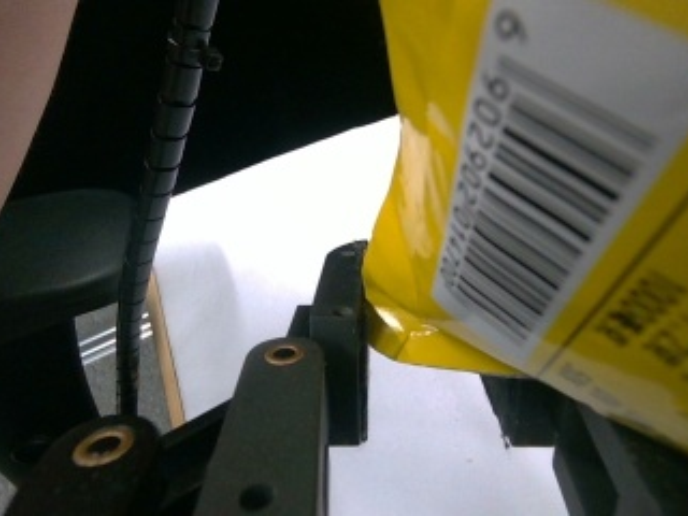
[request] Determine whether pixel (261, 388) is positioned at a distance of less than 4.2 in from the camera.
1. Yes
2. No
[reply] 1
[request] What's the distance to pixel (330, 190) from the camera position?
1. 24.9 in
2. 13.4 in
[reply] 2
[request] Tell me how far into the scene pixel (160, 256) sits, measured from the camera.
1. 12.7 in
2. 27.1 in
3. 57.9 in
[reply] 1
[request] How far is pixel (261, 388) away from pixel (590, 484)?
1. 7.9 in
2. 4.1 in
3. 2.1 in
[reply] 3
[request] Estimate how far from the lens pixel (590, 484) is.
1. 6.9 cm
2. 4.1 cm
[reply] 1
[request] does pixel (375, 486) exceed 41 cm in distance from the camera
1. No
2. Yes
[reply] 1
